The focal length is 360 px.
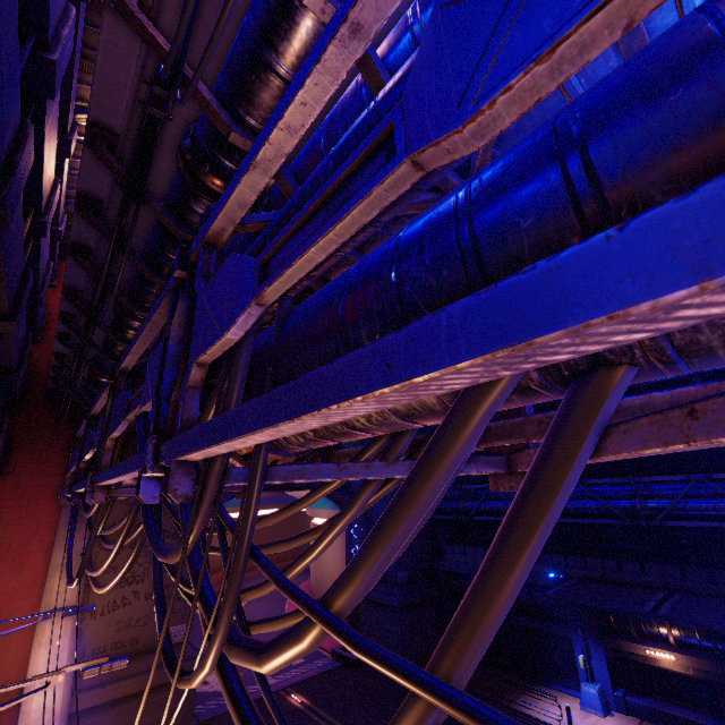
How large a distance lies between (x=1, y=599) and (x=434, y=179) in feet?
70.8

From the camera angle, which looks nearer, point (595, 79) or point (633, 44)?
point (633, 44)

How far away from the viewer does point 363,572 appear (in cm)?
213

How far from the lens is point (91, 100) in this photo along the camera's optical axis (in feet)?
14.7

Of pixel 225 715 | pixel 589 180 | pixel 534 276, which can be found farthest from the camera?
pixel 225 715

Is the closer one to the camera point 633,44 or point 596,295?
point 596,295

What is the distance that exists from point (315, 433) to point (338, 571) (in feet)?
104

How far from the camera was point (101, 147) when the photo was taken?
190 inches

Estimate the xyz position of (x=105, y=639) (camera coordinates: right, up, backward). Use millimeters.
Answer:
(-10180, -10989, -14383)

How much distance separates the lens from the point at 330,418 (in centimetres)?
157

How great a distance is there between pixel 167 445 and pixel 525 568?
2.88 metres

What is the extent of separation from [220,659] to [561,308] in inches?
187

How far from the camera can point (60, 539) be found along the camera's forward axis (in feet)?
43.3

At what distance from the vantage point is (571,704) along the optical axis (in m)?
18.3

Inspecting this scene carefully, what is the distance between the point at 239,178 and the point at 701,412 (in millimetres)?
3294

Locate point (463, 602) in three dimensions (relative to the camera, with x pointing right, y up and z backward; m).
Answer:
(0.52, -1.23, -1.86)

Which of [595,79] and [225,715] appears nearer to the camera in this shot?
[595,79]

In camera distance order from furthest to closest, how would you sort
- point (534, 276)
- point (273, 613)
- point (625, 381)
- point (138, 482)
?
point (273, 613) → point (138, 482) → point (625, 381) → point (534, 276)

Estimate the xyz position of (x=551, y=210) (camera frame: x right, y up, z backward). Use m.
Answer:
(0.73, 0.59, -1.40)

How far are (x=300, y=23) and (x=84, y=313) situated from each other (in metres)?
8.21

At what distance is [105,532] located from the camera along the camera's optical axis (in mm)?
11430

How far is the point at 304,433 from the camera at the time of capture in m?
3.17

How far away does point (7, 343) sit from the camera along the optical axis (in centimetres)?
1016
